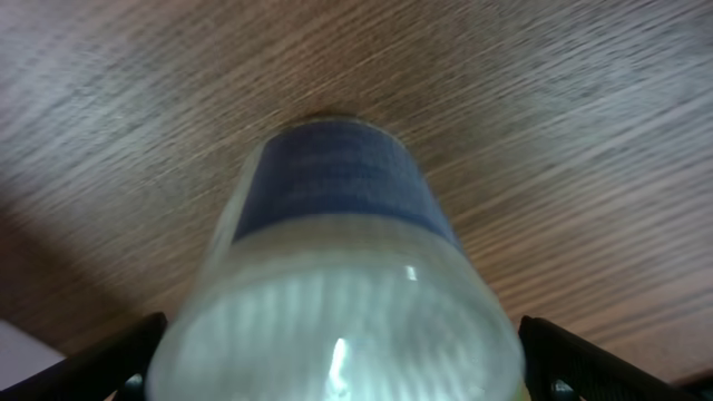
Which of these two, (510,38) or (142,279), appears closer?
(510,38)

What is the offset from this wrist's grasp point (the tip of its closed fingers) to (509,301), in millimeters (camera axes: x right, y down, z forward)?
(83, 19, 95)

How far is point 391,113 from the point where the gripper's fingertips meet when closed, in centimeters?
7.7

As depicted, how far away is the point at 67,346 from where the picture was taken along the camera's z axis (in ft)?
0.597

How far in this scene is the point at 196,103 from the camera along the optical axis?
0.408 ft

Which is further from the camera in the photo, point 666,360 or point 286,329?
point 666,360

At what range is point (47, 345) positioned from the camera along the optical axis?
0.180 meters

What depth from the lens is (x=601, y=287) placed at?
0.190 metres

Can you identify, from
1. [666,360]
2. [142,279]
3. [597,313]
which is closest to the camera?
[142,279]

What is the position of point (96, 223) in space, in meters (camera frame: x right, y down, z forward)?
(-0.105, 0.010, 0.146)

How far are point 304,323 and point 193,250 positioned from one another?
0.357ft

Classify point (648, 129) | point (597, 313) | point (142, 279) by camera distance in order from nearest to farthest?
point (648, 129), point (142, 279), point (597, 313)

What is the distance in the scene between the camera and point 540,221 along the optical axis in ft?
0.533

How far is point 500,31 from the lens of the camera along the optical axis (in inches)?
4.71

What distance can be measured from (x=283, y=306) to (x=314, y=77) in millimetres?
84

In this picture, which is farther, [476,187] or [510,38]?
[476,187]

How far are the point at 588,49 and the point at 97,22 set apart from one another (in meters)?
0.161

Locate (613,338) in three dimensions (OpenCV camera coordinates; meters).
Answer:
(0.156, 0.083, 0.214)

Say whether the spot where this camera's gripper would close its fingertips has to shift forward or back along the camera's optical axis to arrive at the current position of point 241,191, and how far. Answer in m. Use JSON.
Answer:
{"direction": "forward", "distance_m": 0.032}

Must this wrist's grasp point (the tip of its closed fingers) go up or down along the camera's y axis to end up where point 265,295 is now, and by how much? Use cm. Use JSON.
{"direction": "up", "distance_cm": 1.8}

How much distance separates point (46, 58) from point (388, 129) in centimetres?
11.4

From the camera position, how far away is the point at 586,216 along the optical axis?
0.163 m

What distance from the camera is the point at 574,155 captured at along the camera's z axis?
5.76 inches

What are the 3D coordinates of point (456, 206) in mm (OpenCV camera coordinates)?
(44, 3, 155)

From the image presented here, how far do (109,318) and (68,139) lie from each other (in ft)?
0.304

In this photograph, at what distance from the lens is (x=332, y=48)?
0.389ft

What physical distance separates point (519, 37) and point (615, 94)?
0.046m
